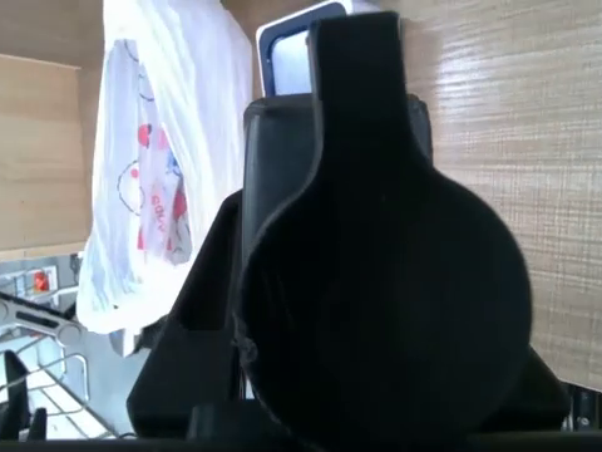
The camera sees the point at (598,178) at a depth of 23.3 cm.
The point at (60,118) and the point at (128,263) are 36.1 cm apart.
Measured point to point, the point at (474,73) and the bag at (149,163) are 37.7 cm apart.
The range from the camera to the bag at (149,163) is 49.9 cm.
